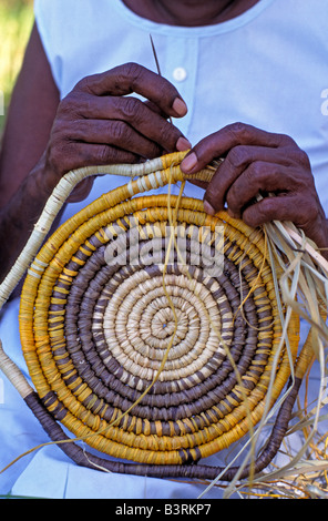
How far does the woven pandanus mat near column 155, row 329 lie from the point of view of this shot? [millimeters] 628 millimeters from the camera.
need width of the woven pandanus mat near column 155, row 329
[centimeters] Maybe 22.0 centimeters.
